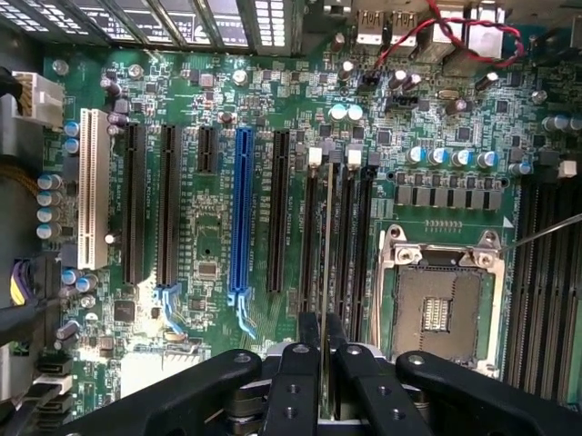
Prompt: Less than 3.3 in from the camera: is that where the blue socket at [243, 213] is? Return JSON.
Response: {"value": false}

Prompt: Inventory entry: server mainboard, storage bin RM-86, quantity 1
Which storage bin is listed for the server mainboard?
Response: RM-86

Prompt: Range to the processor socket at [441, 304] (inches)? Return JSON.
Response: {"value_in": 8.2}

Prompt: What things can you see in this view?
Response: A green circuit board with black, white and blue slots, a silver-framed processor socket, capacitors, a red cable, and black gripper jaws.

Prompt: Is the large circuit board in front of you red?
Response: No, it's green.

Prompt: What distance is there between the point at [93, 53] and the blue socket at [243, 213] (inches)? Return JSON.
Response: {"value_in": 4.8}

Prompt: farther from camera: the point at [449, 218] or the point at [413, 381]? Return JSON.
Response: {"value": "point at [449, 218]"}

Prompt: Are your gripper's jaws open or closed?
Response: Nearly closed, with a narrow gap.

